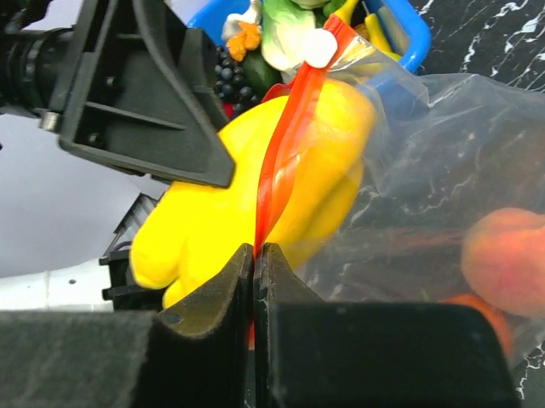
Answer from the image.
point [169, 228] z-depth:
18.5 cm
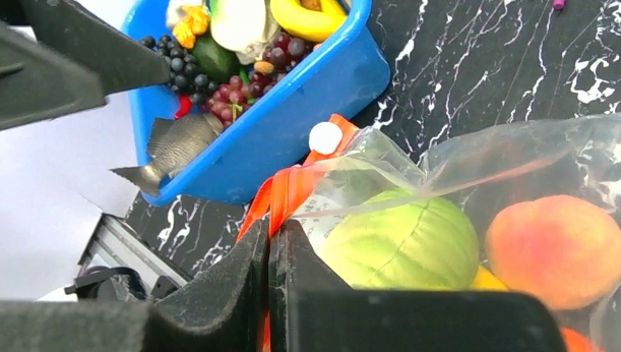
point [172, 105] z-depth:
59.4 cm
